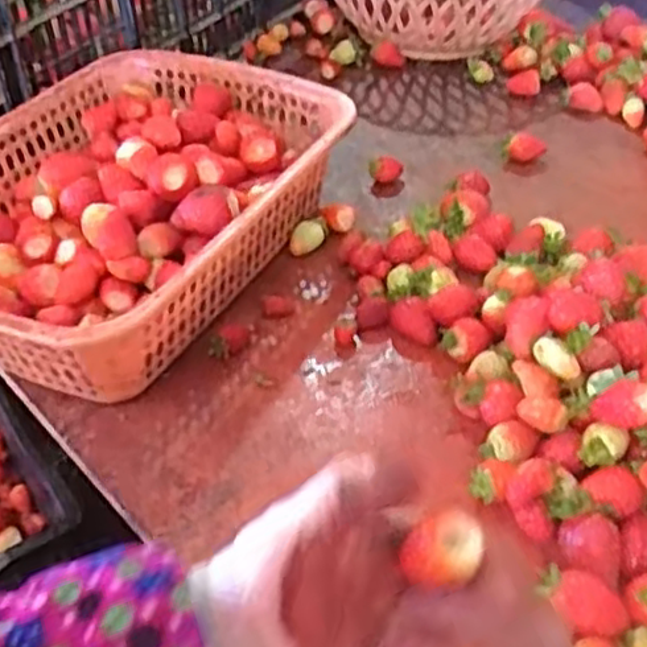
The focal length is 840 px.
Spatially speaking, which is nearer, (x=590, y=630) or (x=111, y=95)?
(x=590, y=630)

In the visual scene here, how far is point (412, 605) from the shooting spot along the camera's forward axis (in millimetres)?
306

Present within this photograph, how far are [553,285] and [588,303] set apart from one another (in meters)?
0.062

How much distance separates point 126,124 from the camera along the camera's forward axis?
67.5 centimetres

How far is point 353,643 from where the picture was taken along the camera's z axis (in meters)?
0.308

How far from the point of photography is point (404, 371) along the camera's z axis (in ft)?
1.808

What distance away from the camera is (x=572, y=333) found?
0.492 meters

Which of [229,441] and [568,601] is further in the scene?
[229,441]

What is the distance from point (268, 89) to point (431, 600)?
0.483 m

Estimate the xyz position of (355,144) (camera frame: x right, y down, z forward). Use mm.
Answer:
(29, -159, 744)

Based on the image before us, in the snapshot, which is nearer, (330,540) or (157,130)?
(330,540)

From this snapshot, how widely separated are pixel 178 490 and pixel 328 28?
615mm

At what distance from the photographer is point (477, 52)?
0.872 metres

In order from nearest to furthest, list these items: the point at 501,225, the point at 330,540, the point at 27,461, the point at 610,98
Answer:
the point at 330,540, the point at 501,225, the point at 610,98, the point at 27,461

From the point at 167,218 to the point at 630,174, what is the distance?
1.300ft

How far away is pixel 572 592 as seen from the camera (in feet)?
1.343

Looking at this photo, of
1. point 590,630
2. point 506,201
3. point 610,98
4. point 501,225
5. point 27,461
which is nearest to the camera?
point 590,630

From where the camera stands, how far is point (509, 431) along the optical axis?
0.480 meters

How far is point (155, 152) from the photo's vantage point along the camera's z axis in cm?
61.0

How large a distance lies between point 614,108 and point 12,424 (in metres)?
0.763

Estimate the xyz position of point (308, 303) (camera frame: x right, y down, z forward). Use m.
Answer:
(-0.011, -0.015, 0.605)

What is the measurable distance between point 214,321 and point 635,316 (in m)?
0.277

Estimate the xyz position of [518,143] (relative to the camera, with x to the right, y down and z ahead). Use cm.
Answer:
(16.9, -15.7, 72.8)
